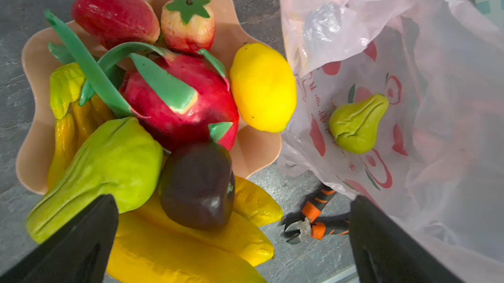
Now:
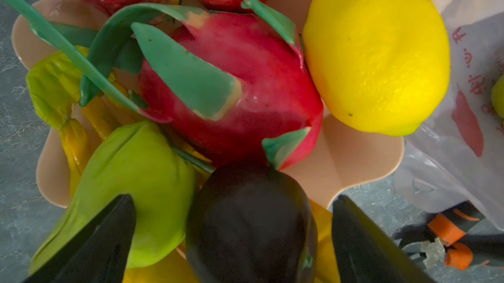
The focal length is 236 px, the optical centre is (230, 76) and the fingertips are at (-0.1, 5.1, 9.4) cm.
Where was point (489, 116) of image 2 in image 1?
[329, 135]
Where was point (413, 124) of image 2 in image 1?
[281, 123]
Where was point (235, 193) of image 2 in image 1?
[193, 152]
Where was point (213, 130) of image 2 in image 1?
[178, 121]
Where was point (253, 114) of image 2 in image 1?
[202, 112]
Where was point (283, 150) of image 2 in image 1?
[219, 132]
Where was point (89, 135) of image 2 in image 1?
[76, 127]
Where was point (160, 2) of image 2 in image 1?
[146, 43]
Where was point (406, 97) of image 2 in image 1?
[277, 107]
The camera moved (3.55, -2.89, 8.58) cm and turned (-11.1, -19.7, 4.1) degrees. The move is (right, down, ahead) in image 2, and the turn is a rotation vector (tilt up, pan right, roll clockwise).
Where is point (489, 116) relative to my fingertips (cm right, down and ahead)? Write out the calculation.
Same point in image 1: (329, 135)
Lens distortion: small
Without the rotation = (329, 135) rotated by (11.1, 19.7, -4.1) degrees = (444, 84)
Shift in x = 444 - 489 = -45 px
Pixels from centre = 444 - 230 = 214 px
Depth = (focal length · move right - pixels from centre · move ahead) / shift = (236 · 3.55 - 214 · 8.58) / (-45) = (837.8 - 1836.12) / (-45) = -998.32 / (-45) = 22.2 cm
Right of the camera ≈ 24.4 cm
Down from the camera ≈ 3.5 cm
From the fingertips = (right, down, depth) - fingertips = (24.4, 3.5, 22.2) - (-0.1, 5.1, 9.4) = (24.5, -1.6, 12.8) cm
Is that point where the fingertips would close? no
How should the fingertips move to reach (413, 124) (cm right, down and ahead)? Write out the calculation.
Same point in image 1: (281, 123)
Lens distortion: small
Without the rotation = (281, 123) rotated by (11.1, 19.7, -4.1) degrees = (377, 72)
Shift in y = 72 - 124 = -52 px
Pixels from centre = 72 - 76 = -4 px
Depth = (focal length · move down - pixels from centre · move ahead) / shift = (236 · (-2.89) - (-4) · 8.58) / (-52) = (-682.04 - (-34.32)) / (-52) = -647.72 / (-52) = 12.5 cm
Right of the camera = (x - centre x) · depth / focal length = (413 - 230) · 12.5 / 236 = 9.7 cm
Down from the camera = (y - centre y) · depth / focal length = (124 - 76) · 12.5 / 236 = 2.5 cm
From the fingertips = (right, down, depth) - fingertips = (9.7, 2.5, 12.5) - (-0.1, 5.1, 9.4) = (9.8, -2.6, 3.1) cm
Is that point where the fingertips would close? no
